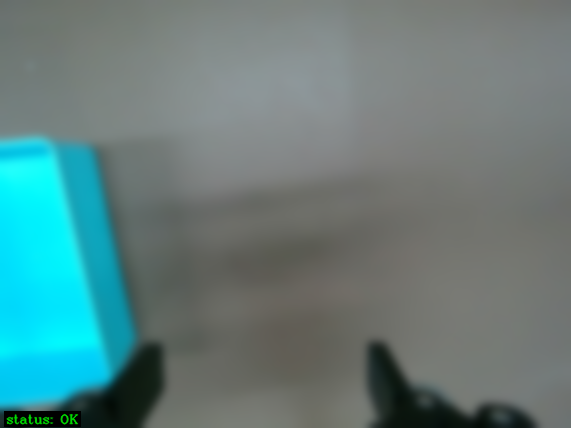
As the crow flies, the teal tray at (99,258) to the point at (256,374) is 298 mm.
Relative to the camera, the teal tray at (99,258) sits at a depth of 437 mm.
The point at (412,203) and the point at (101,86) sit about 448 mm from each other.
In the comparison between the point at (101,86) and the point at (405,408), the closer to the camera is the point at (405,408).
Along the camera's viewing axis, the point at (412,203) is 494 mm out.
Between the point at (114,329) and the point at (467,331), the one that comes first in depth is the point at (114,329).
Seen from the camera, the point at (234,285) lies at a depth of 514 mm.
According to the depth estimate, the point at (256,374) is 553 mm from the camera.
